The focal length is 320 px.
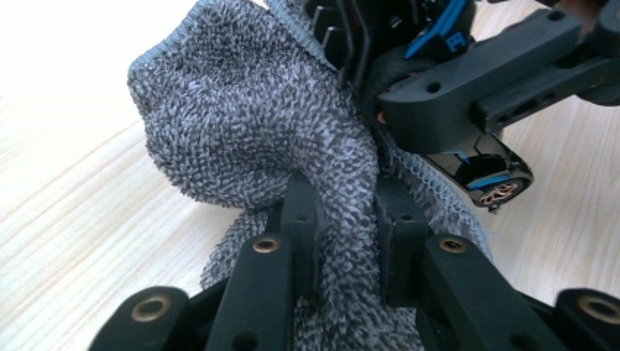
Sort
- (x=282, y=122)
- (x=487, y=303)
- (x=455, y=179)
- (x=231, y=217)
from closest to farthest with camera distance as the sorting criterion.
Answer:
(x=487, y=303), (x=282, y=122), (x=455, y=179), (x=231, y=217)

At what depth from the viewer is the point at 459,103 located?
0.071 meters

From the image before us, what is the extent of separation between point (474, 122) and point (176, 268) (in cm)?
16.8

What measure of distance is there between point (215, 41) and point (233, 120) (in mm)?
31

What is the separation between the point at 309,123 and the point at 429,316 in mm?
55

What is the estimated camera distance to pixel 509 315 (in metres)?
0.050

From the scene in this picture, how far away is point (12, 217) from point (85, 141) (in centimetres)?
5.9

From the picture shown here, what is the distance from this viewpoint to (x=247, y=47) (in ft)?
0.326

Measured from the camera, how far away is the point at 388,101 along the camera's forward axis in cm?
7.5

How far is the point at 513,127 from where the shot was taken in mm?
253

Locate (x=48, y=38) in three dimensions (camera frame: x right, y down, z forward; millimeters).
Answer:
(-203, -106, 244)

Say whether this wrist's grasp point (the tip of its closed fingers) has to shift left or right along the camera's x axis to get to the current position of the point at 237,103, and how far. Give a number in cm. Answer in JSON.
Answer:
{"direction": "left", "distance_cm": 3.1}

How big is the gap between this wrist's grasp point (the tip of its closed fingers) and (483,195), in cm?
7.1

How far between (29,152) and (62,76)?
6.4cm

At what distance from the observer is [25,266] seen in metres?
0.172

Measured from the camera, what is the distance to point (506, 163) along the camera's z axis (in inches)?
4.93

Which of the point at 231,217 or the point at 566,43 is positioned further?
the point at 231,217

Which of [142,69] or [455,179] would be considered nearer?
[142,69]

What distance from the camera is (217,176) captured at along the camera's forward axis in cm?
10.1

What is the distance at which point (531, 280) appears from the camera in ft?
0.650

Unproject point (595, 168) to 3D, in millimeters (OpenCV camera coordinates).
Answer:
(220, -5, 243)

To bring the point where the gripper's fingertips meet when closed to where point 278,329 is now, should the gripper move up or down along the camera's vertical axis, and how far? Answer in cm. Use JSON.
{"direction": "down", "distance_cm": 1.7}

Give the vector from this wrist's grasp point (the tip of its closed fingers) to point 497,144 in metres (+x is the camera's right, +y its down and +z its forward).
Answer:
(0.062, -0.019, 0.006)

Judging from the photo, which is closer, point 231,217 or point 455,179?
point 455,179

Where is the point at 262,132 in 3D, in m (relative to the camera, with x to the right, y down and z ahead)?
(-0.014, -0.012, 0.091)

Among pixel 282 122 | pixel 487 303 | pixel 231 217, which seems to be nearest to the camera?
pixel 487 303

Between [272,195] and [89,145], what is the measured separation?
169 mm
